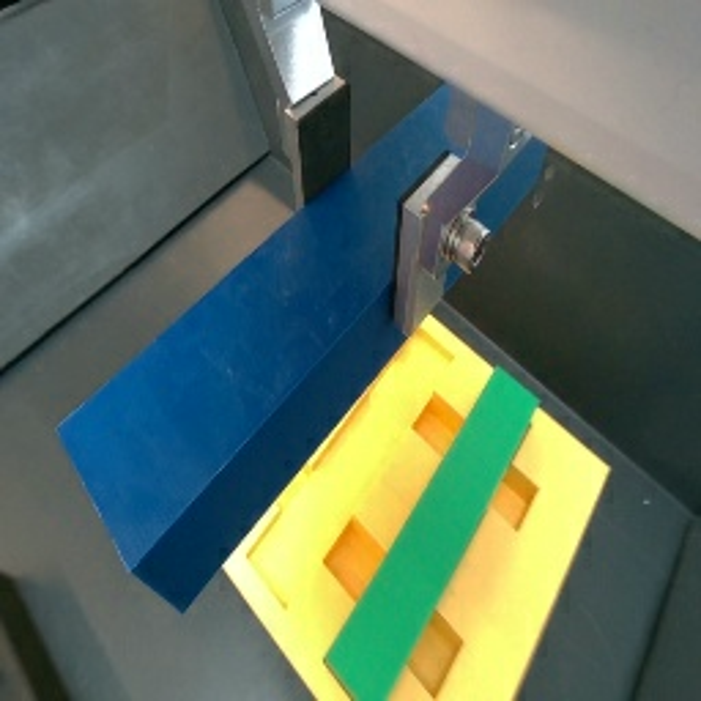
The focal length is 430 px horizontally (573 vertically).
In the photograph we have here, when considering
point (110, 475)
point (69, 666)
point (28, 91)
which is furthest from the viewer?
point (28, 91)

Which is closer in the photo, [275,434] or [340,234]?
[275,434]

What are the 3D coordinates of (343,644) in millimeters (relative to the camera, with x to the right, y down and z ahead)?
(1, 128, 246)

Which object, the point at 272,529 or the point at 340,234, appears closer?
the point at 340,234

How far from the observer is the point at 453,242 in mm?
124

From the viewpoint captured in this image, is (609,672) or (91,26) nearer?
(609,672)

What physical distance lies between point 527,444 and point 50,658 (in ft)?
1.236

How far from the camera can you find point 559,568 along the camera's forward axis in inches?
11.38

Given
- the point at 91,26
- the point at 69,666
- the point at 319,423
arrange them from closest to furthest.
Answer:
the point at 319,423 → the point at 69,666 → the point at 91,26

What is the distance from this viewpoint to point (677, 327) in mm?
300

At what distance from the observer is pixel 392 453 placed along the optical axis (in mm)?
325

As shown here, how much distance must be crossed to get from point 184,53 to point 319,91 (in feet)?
1.457

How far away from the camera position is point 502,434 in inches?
11.93

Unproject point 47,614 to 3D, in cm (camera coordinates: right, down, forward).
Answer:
(-22.6, 15.2, 32.5)

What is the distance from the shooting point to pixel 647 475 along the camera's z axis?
0.374 metres

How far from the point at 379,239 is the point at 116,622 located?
314 mm

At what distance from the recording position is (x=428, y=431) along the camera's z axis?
36.0 cm

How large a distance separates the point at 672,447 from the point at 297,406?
1.185 feet

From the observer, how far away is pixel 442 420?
360 mm

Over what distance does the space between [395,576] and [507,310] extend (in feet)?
0.754

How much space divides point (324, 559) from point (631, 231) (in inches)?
10.86

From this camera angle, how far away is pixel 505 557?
29.3cm

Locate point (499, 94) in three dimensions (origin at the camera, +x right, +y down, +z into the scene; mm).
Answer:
(26, -32, 70)
